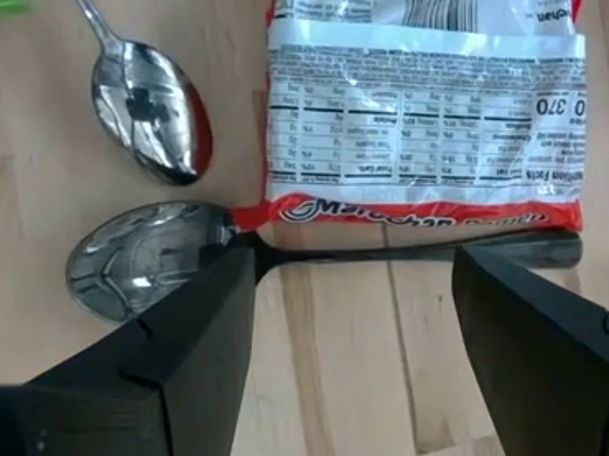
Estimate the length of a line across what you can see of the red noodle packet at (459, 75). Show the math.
True span ≈ 11.7 cm
Endpoints: (269, 66), (587, 81)
Span in the image = √((587 - 269)² + (81 - 66)²) = 318 px
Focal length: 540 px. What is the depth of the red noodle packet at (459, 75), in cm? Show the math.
Depth = focal length · true span / span in the image = 540 · 11.7 / 318 = 19.9 cm
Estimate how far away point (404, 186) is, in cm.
19.1
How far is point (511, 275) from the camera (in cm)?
9.5
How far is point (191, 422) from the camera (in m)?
0.07
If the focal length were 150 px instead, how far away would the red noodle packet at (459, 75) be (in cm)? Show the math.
Depth = focal length · true span / span in the image = 150 · 11.7 / 318 = 5.5 cm
